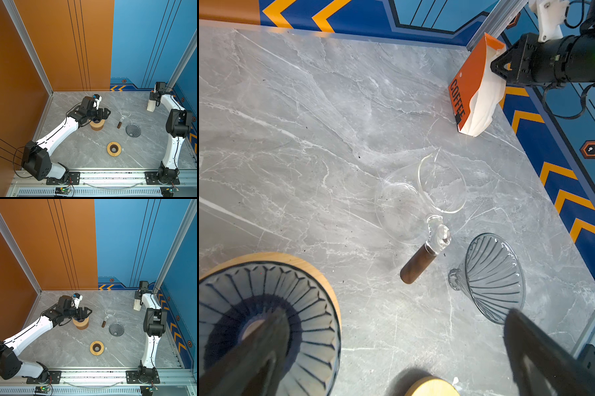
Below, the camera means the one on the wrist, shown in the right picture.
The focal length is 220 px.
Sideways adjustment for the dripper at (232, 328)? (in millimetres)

left by 117 mm

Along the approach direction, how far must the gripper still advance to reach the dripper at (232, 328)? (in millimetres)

43 mm

